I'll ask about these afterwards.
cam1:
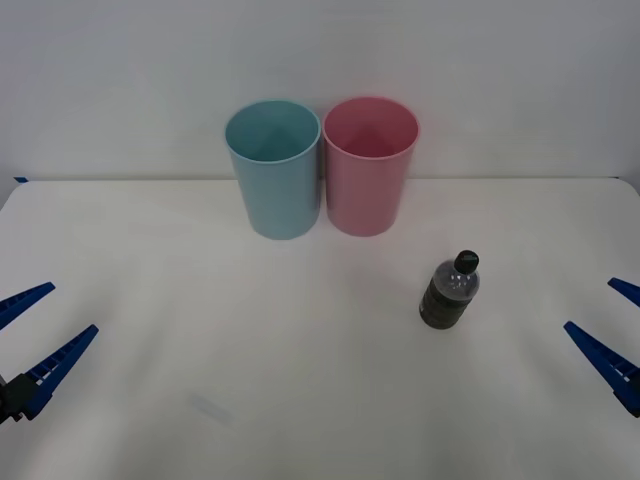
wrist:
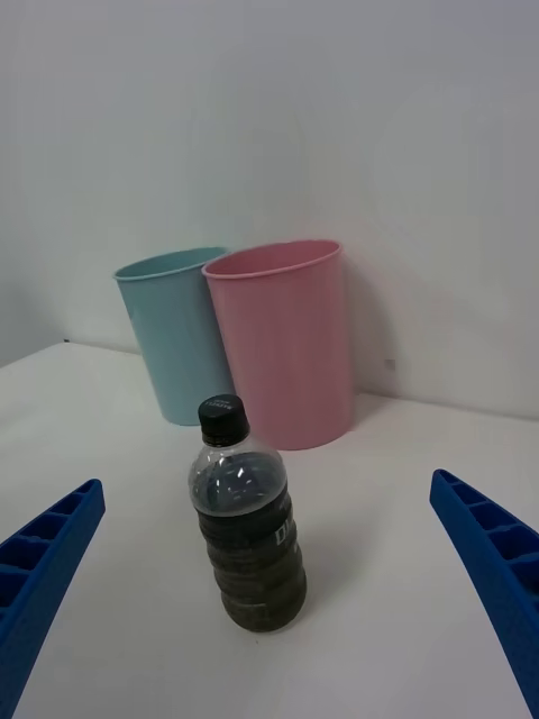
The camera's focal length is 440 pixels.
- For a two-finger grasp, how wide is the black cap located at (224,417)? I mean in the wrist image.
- 30 millimetres
